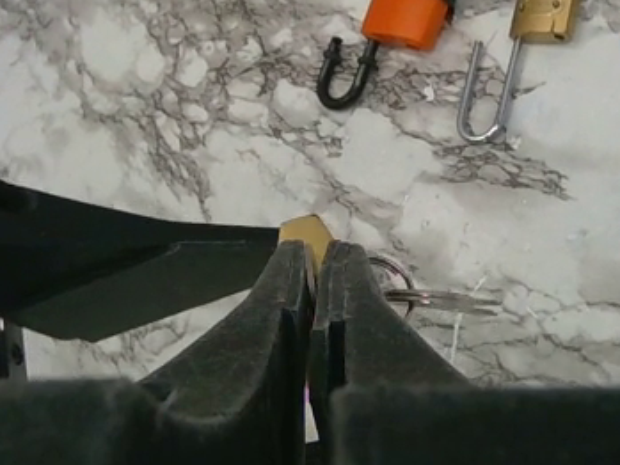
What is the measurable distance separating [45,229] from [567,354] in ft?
0.700

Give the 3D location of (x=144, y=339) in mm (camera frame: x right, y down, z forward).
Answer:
(-93, 60, 410)

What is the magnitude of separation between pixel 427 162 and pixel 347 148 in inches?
1.91

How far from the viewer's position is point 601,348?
10.84 inches

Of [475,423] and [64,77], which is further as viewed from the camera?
[64,77]

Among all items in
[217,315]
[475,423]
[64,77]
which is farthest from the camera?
[64,77]

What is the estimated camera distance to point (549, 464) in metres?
0.032

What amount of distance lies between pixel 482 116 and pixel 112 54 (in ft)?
0.959

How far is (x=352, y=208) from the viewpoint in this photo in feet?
1.169

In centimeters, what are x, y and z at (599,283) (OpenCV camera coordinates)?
(11.8, 2.1, 28.2)

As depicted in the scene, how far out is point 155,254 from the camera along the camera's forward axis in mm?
163

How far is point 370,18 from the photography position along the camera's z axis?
0.360m

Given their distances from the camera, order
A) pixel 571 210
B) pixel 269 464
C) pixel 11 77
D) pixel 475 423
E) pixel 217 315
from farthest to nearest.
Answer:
pixel 11 77 > pixel 217 315 > pixel 571 210 > pixel 269 464 > pixel 475 423

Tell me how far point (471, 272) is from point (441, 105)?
0.087 metres

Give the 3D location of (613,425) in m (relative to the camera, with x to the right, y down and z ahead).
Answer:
(0.014, 0.009, 0.033)

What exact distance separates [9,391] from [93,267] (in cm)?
13.0

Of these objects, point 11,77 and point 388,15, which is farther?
point 11,77

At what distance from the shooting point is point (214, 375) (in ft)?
0.268

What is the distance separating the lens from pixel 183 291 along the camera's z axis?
0.184 metres

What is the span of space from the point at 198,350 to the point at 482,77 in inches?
10.97

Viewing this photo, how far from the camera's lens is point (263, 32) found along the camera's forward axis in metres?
0.425

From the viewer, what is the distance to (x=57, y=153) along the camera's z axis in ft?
1.654
